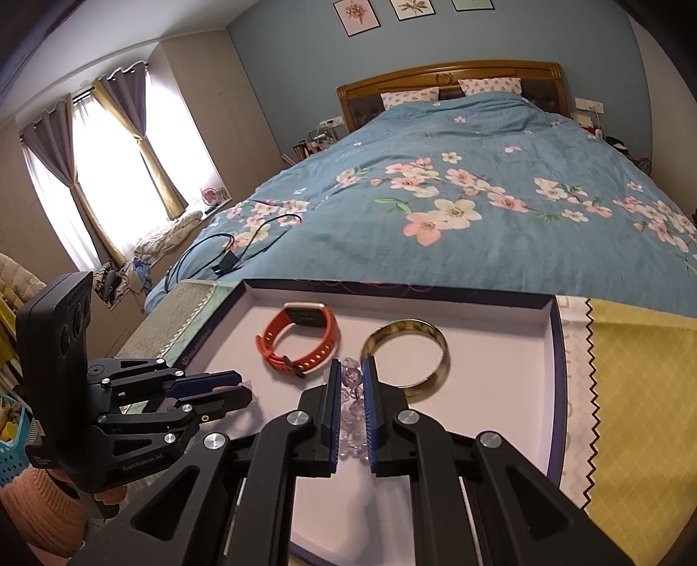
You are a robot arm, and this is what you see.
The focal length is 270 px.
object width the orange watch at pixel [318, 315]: 6cm
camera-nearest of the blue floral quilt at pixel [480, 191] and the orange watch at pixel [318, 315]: the orange watch
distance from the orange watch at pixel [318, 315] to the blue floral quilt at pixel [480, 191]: 46cm
